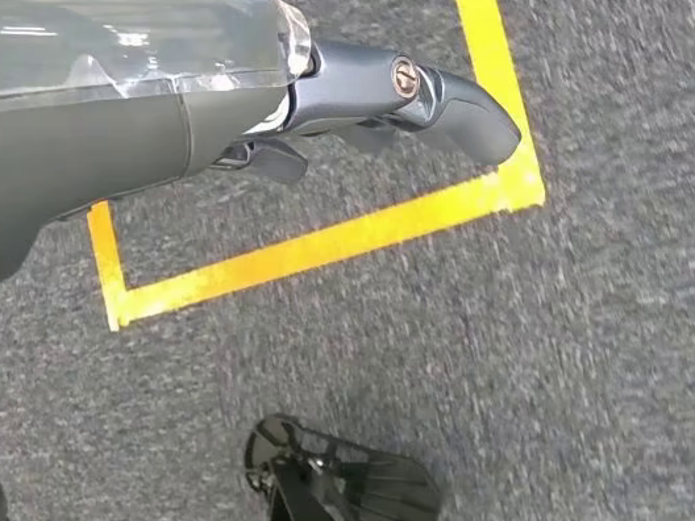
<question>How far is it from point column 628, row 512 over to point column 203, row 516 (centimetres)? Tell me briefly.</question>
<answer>The straight-line distance between point column 628, row 512 and point column 203, row 516 is 17.7 cm.</answer>
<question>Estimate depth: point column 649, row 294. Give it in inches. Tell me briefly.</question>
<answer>In camera coordinates, point column 649, row 294 has a depth of 7.6 in.</answer>
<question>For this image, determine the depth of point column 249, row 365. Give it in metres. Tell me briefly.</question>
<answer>Point column 249, row 365 sits 0.247 m from the camera.</answer>
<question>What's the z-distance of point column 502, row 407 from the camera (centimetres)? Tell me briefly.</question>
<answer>Point column 502, row 407 lies at roughly 21.0 cm from the camera.</answer>
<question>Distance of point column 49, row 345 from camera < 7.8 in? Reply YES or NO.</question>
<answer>NO.</answer>
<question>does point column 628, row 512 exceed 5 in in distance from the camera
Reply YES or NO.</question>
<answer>YES.</answer>
